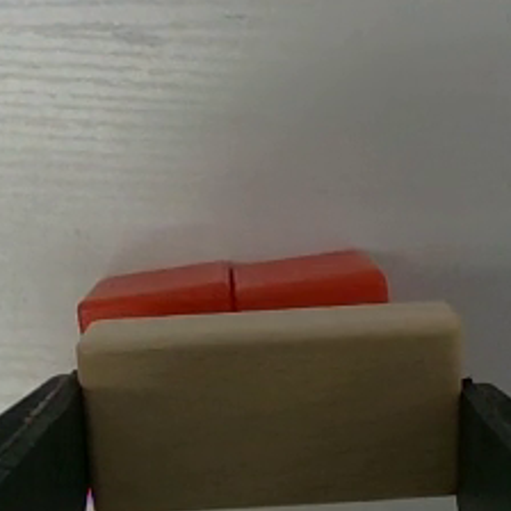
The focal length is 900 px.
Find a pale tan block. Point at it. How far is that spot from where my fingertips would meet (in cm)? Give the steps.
Where the fingertips would meet: pixel (270, 400), depth: about 14.9 cm
Pale tan block: pixel (295, 404), depth: about 14.5 cm
Ahead = object depth - fingertip depth = 14.5 - 14.9 = -0.4 cm
Right of the fingertips: about 0.4 cm
Down from the fingertips: about 0.0 cm
Total distance = sqrt(ahead^2 + right^2 + down^2) = sqrt((-0.4)^2 + 0.4^2 + 0.0^2) = 0.6 cm
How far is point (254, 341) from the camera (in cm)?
14.5
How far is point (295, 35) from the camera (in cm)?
19.1
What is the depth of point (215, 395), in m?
0.146
